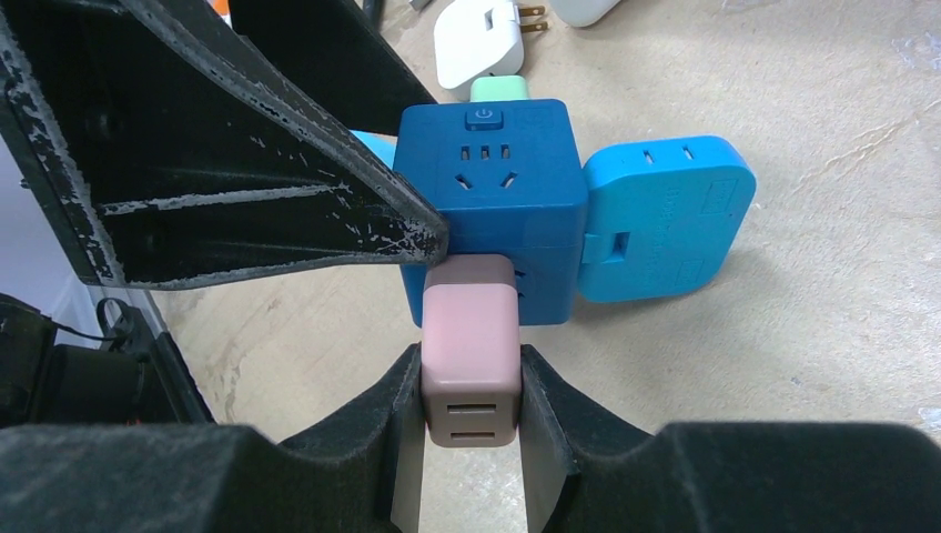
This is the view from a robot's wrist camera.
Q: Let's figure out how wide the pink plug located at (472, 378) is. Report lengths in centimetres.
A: Around 2.5 cm, I'd say.
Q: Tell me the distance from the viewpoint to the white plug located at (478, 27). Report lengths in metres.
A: Looks like 0.288 m.
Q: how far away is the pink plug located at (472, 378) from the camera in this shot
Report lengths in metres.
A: Somewhere near 0.117 m.
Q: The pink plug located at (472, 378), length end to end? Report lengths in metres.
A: It comes to about 0.053 m.
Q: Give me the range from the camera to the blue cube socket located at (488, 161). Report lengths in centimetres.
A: Estimated at 14.8 cm.
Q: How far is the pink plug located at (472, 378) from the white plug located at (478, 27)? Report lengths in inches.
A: Around 9.6 in, point to point.
